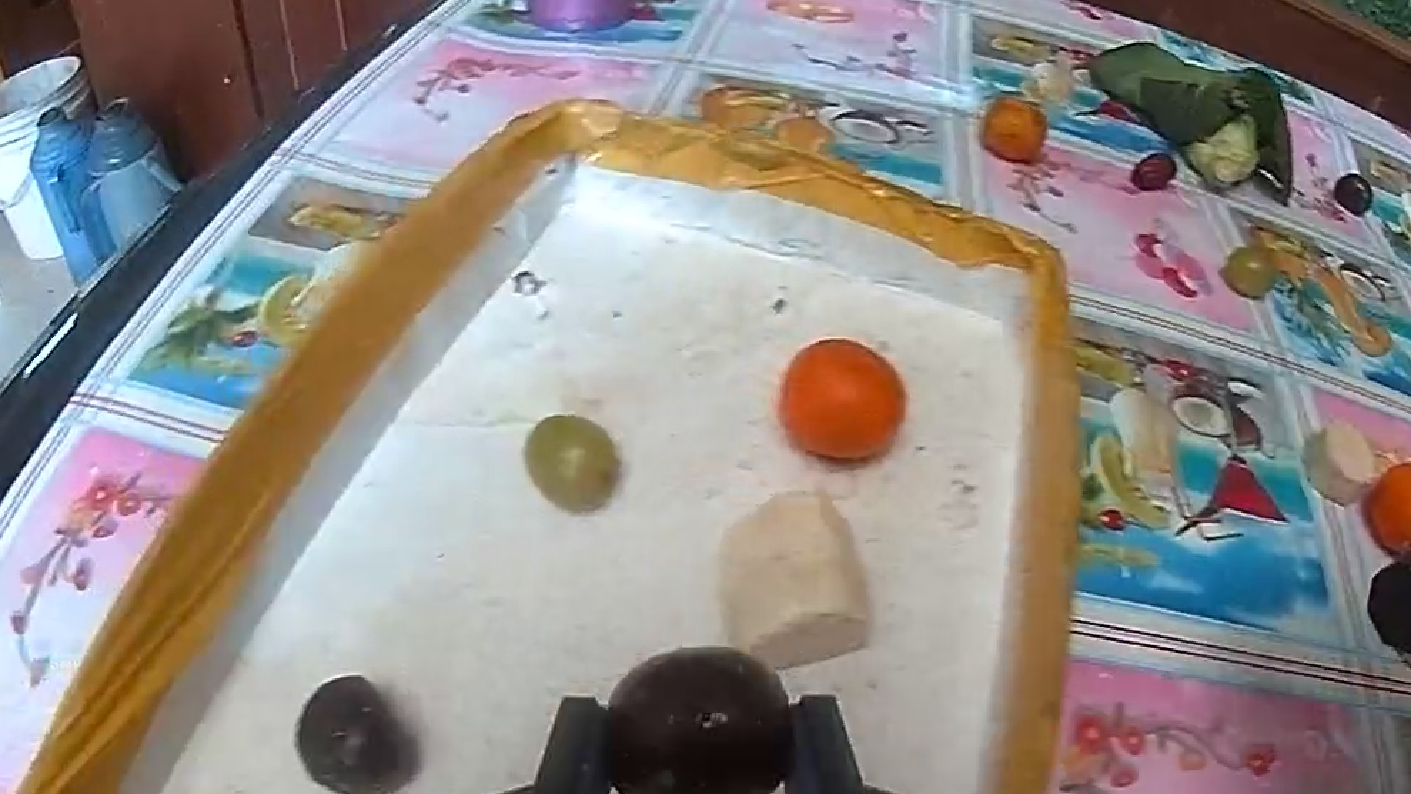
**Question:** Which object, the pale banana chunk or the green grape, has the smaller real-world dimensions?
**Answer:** green grape

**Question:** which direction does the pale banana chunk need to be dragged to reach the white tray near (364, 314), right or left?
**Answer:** left

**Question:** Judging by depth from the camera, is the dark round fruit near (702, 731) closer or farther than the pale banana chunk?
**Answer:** closer

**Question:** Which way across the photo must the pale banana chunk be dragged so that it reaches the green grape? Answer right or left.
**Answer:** left

